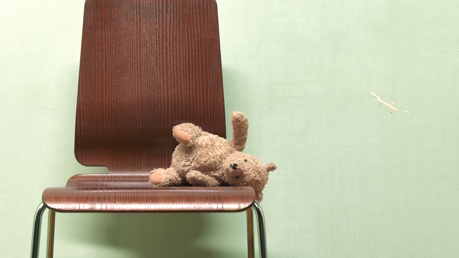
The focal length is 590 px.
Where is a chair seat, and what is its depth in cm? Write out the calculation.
Position in the image: (141, 196)
Endpoints: (44, 193), (253, 199)
Size in the image = √((253 − 44)² + (199 − 193)²) = 209 px
Real size ≈ 36.9 cm
Depth = focal length × real size ÷ size in the image = 590 × 36.9 ÷ 209 = 104.2 cm
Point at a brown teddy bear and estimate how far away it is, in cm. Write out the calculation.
Position in the image: (214, 159)
Endpoints: (153, 170), (276, 166)
Size in the image = √((276 − 153)² + (170 − 166)²) = 123 px
Real size ≈ 26.2 cm
Depth = focal length × real size ÷ size in the image = 590 × 26.2 ÷ 123 = 125.7 cm
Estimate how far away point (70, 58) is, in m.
1.55
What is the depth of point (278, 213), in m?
1.55
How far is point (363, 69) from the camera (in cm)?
158.8
